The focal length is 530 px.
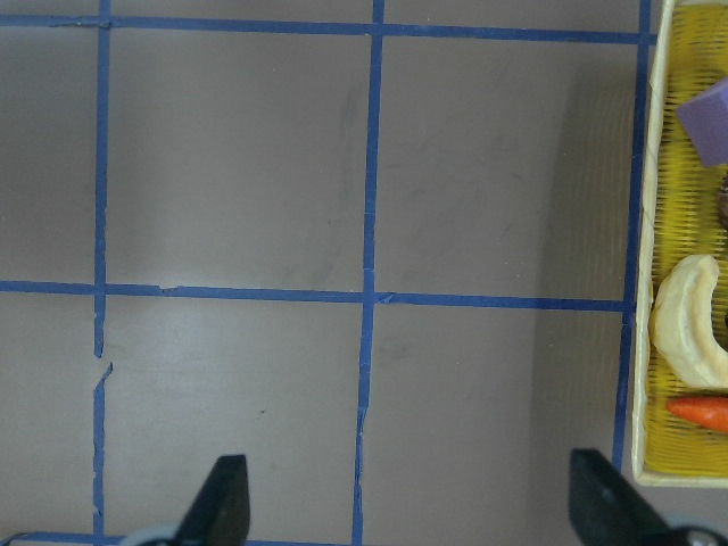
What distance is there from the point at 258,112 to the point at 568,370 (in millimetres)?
363

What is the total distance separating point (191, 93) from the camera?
0.467 meters

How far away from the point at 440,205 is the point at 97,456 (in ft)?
1.287

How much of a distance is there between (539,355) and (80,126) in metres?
0.461

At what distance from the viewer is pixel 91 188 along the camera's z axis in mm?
473

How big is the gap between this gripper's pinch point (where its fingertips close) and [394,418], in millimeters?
334

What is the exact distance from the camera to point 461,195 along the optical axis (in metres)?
0.472

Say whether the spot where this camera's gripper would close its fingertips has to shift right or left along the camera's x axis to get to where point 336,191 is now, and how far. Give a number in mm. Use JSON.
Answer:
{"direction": "left", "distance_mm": 39}

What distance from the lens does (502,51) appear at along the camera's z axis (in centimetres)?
46.4

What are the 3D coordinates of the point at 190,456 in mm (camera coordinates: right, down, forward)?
(-162, 168, 489)

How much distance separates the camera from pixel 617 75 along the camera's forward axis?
46.5 cm

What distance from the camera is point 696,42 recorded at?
17.55 inches

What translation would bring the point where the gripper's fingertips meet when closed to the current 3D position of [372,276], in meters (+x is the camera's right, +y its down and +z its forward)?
(-0.006, -0.056, 0.317)

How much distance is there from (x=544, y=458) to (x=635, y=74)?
355mm

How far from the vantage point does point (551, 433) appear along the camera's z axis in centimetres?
48.6

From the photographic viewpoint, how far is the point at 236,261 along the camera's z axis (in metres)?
0.477

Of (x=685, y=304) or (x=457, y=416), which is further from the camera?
(x=457, y=416)

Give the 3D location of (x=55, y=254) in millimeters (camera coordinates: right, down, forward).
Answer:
(-281, -19, 477)

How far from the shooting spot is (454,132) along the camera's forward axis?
18.45 inches

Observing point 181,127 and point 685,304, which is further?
point 181,127

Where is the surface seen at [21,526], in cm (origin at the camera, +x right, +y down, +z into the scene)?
(-32.5, 23.7, 49.4)

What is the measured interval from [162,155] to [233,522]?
1.339ft

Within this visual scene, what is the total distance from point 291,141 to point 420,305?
186 mm

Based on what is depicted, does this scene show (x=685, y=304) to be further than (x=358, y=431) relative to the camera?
No

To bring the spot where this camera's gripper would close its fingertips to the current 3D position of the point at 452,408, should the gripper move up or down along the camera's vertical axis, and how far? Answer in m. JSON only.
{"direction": "down", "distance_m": 0.065}
